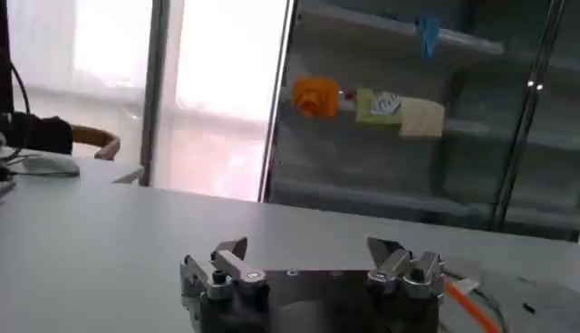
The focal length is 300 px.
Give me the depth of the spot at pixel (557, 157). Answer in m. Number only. 1.77
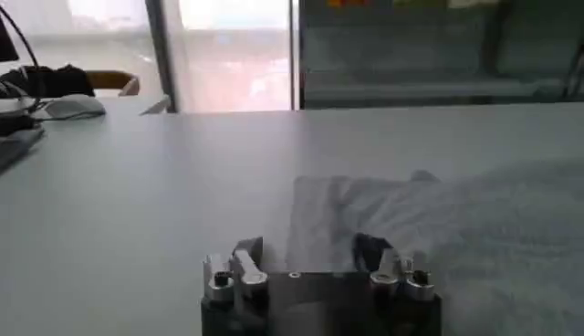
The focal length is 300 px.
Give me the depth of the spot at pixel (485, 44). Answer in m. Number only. 1.41
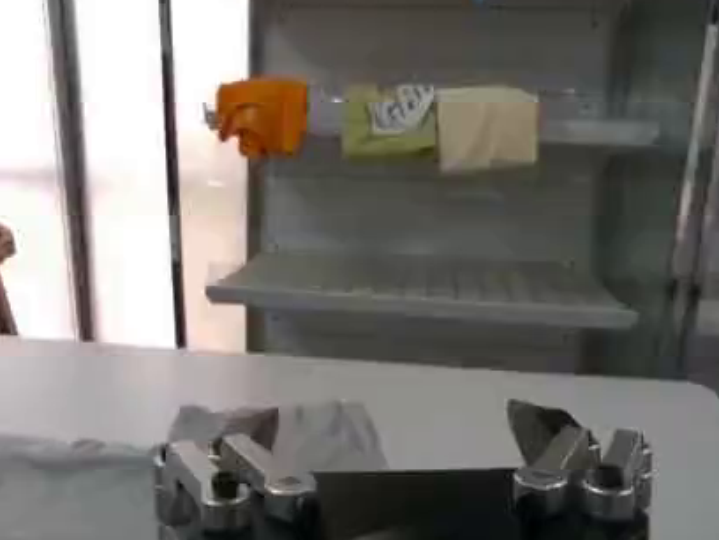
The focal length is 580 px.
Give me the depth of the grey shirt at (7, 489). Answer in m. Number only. 0.41
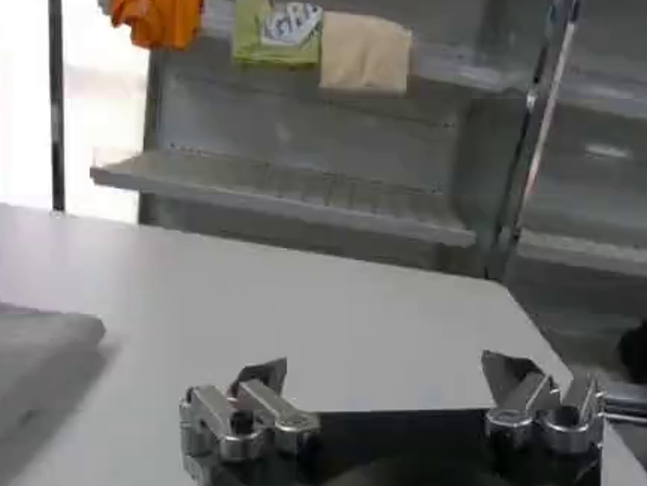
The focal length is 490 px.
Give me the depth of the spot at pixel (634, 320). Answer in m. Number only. 1.56
